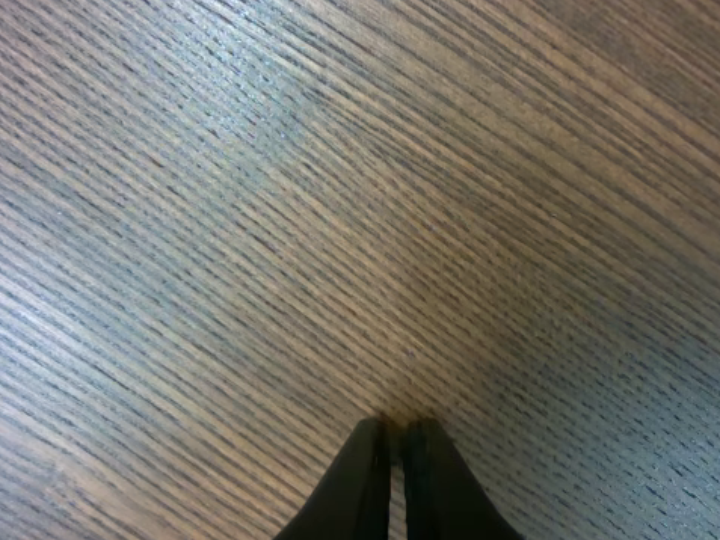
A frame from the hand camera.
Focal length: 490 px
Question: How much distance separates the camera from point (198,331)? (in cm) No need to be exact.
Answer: Approximately 10 cm.

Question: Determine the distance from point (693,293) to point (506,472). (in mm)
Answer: Approximately 52 mm.

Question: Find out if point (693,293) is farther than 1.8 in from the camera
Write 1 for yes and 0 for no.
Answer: 1

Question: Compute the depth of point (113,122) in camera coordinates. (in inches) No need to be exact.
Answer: Approximately 4 in.

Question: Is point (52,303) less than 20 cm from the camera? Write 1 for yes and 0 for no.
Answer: 1

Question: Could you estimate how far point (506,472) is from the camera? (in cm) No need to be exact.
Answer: Approximately 10 cm.

